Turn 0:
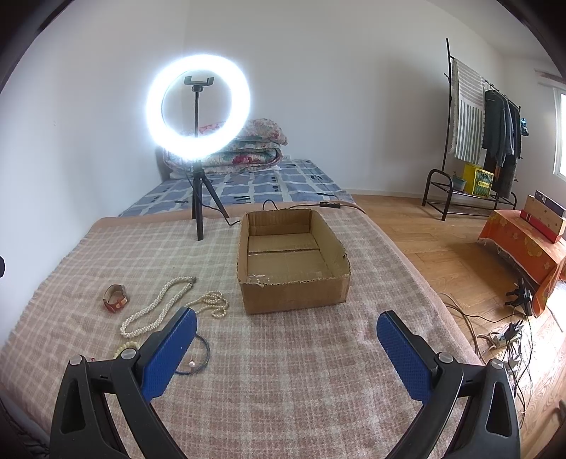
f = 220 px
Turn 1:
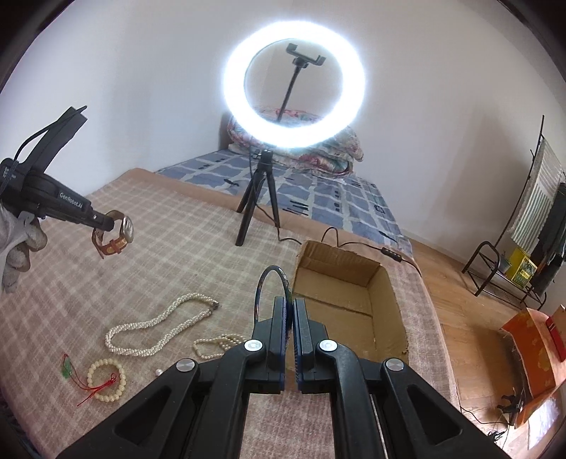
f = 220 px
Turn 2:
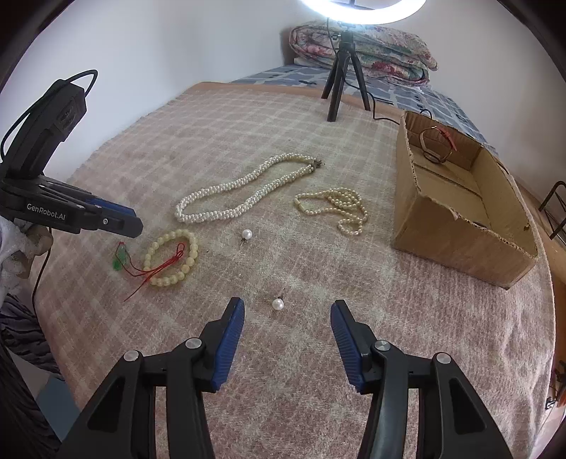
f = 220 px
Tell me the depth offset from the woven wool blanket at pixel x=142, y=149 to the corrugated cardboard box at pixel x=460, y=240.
Depth difference is -17.5 centimetres.
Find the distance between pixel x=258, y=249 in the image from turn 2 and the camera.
18.3 centimetres or so.
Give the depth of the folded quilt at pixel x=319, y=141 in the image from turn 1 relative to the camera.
The depth is 36.4 centimetres.
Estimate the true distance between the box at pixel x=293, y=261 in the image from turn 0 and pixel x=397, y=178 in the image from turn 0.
I get 184.4 centimetres.
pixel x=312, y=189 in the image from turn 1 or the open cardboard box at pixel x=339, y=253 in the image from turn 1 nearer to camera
Looks like the open cardboard box at pixel x=339, y=253 in the image from turn 1.
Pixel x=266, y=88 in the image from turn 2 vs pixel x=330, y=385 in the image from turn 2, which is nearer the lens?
Pixel x=330, y=385 in the image from turn 2 is nearer.
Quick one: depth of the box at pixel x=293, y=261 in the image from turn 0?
43.1 centimetres or so.
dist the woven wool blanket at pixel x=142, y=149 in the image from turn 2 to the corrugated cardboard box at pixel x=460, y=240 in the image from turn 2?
About 46.9 centimetres.
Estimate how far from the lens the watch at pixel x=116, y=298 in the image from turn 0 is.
About 32.1 centimetres.
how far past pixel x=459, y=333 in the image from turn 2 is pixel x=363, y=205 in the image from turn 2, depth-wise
It's 7.9 centimetres deeper.
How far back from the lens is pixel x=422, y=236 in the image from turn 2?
Somewhere near 15.3 centimetres.
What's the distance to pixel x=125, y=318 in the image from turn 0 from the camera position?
28.7 centimetres, roughly.
